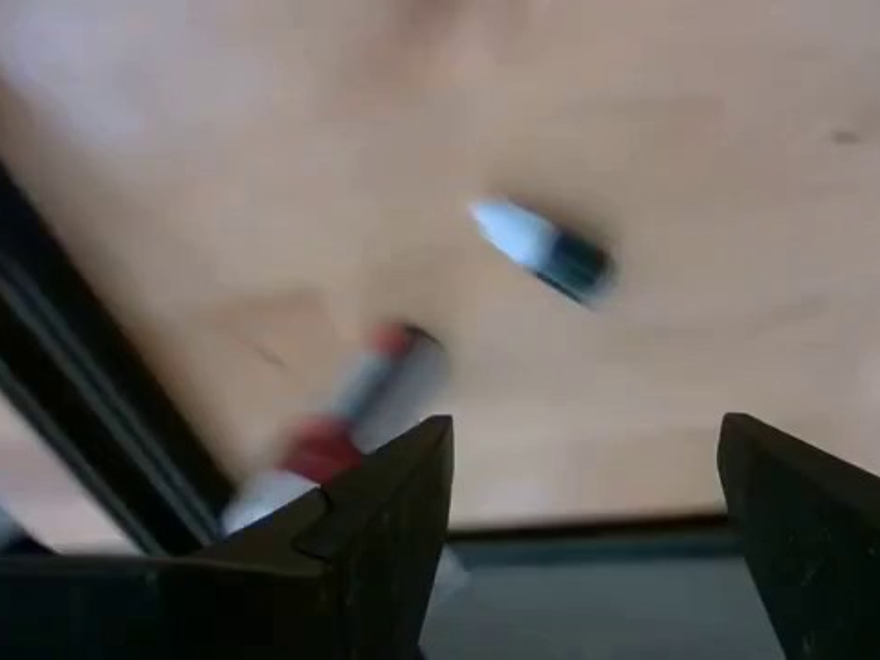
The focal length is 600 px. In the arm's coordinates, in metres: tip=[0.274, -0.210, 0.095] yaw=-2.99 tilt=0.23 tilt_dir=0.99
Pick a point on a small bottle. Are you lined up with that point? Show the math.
Small bottle: pixel (554, 253)
Where the gripper would land: (592, 244)
Gap right in the picture ≈ -0.012 m
Gap up in the picture ≈ -0.002 m
Picture right, in the arm's axes = (cos(yaw), sin(yaw)) = (cos(-2.99), sin(-2.99)) = (-0.989, -0.151)
Picture up, in the arm's axes = (-sin(yaw), cos(yaw)) = (0.151, -0.989)
Move = gap right · picture right + gap up · picture up = -0.012 · (-0.989, -0.151) + (-0.002) · (0.151, -0.989) = (0.012, 0.004) m
New position = tip + move = (0.274, -0.210) + (0.012, 0.004) = (0.286, -0.206) m
Distance to move = √(0.012² + 0.004²) = 0.013 m
Lined up (within 0.02 m)? 0.013 < 0.02, so yes
